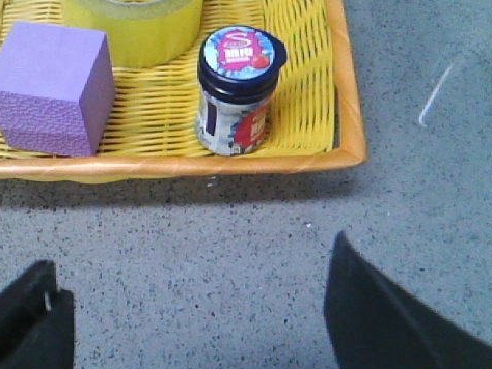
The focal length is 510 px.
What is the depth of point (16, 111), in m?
0.306
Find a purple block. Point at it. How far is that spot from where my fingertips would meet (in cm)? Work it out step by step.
Where the fingertips would meet: pixel (198, 293), depth: about 11.7 cm
Purple block: pixel (49, 85), depth: about 29.7 cm
Forward = object depth - fingertip depth = 29.7 - 11.7 = 18.0 cm
Right of the fingertips: about -8.2 cm
Down from the fingertips: about -7.2 cm
Distance = sqrt(forward^2 + right^2 + down^2) = sqrt(18.0^2 + (-8.2)^2 + (-7.2)^2) = 21.0 cm
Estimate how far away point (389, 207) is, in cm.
33.6
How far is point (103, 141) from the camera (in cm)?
35.0
